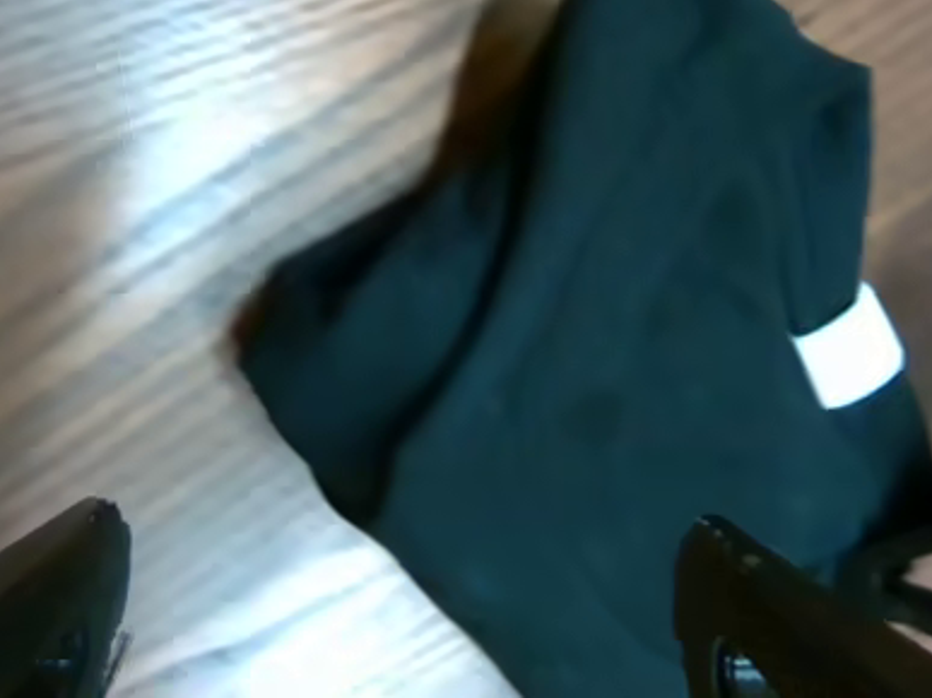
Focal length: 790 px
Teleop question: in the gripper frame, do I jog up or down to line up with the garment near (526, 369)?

down

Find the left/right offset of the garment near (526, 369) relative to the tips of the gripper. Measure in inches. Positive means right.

1.3

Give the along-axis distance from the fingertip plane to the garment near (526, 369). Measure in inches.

4.5

